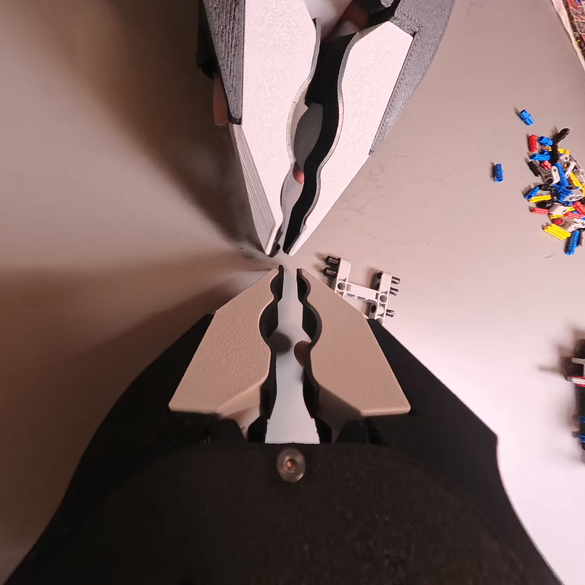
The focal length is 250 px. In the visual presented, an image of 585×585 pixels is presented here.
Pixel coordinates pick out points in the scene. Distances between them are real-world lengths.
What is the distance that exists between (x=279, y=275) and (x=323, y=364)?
0.06m

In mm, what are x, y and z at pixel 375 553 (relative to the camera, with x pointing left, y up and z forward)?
(-13, -42, 39)

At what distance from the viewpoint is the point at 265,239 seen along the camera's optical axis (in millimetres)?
131

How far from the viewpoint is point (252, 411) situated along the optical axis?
0.231 feet

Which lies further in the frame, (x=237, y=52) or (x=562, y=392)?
(x=562, y=392)

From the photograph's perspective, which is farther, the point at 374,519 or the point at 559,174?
the point at 559,174

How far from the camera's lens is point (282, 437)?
15.1 centimetres

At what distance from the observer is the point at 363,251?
0.18 m

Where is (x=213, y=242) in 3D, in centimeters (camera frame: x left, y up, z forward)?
(4.9, 3.1, 15.1)

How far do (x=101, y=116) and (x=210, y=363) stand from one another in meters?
0.16

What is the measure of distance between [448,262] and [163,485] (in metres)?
0.22

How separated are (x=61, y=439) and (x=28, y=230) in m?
0.11

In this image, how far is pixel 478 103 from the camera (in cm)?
22.0

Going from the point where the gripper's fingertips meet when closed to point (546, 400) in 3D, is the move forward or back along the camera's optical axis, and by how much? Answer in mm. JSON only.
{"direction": "forward", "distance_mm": 55}

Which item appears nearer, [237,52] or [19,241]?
[237,52]

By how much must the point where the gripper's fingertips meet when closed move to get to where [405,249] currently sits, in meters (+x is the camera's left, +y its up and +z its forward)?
(-0.086, 0.018, 0.034)

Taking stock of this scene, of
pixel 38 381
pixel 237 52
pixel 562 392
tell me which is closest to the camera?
pixel 237 52

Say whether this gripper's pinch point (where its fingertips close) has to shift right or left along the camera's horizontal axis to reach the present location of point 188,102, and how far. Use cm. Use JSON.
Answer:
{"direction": "left", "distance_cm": 6.6}

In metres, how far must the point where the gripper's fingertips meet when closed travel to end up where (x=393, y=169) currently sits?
0.12

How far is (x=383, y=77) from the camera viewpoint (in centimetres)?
9.8

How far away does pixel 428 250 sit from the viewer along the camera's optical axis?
19.2 cm

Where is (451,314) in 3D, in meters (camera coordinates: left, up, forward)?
(-0.124, -0.017, 0.191)

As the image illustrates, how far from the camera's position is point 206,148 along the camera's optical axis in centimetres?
15.5

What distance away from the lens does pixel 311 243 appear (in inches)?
6.59

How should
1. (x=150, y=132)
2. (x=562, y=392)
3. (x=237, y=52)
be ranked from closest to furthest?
(x=237, y=52) < (x=150, y=132) < (x=562, y=392)

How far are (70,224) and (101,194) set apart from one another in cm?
2.3

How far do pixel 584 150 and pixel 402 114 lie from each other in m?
0.22
